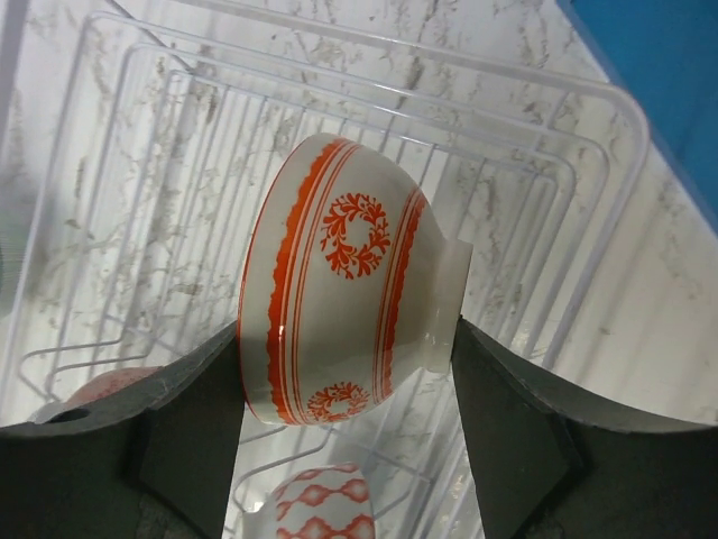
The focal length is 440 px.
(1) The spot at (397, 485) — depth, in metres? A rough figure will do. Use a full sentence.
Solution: The z-distance from the camera to the spot at (397, 485) is 0.30 m.
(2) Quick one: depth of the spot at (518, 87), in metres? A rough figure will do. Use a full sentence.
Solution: In this image, the depth of the spot at (518, 87) is roughly 0.26 m.
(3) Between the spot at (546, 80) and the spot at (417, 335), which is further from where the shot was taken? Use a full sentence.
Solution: Of the spot at (417, 335) and the spot at (546, 80), the one farther from the camera is the spot at (546, 80).
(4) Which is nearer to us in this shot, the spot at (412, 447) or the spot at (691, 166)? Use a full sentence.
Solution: Between the spot at (412, 447) and the spot at (691, 166), the one more in the foreground is the spot at (691, 166).
